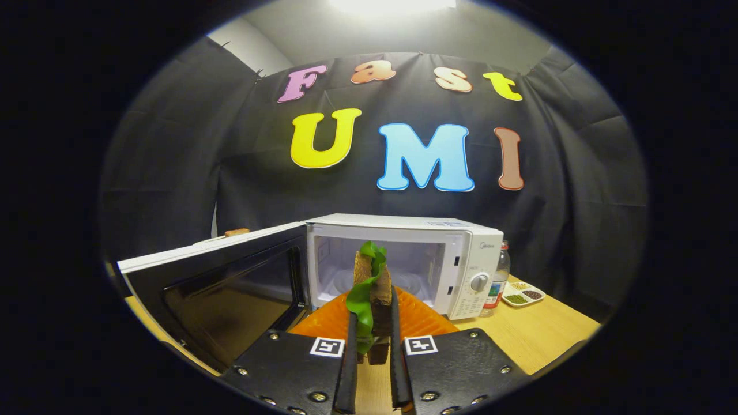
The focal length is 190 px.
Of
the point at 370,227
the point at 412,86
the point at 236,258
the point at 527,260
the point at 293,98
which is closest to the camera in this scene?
the point at 236,258

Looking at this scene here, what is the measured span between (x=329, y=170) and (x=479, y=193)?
1.892 ft

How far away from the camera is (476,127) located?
60.6 cm

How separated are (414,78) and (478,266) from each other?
92.9 centimetres

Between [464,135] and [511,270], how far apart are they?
2.197 ft

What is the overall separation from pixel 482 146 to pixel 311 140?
2.274ft

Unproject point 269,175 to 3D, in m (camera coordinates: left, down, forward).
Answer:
(0.462, -0.201, 0.731)

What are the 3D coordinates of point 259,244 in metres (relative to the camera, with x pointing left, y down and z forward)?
(0.139, 0.041, 0.198)

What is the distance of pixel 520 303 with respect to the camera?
1.087 ft

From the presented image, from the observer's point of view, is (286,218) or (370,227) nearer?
(370,227)

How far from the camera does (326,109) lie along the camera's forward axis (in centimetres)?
70.9

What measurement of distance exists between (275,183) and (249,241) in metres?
0.650

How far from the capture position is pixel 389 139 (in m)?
0.665

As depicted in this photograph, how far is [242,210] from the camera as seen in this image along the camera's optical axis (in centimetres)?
75.5

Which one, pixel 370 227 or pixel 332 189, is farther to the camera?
pixel 332 189

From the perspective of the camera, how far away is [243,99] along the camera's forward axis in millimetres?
739

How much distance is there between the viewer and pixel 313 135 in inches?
27.72

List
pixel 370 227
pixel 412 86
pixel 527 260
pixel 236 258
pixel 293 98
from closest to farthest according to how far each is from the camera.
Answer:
pixel 236 258
pixel 370 227
pixel 527 260
pixel 412 86
pixel 293 98

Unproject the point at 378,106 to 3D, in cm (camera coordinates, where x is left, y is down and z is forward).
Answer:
(-1.9, -52.9, 67.7)

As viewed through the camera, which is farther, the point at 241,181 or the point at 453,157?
the point at 241,181

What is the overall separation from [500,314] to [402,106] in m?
0.891

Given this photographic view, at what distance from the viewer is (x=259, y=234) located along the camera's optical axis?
0.210 m

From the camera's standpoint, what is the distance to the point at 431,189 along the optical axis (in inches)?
25.28
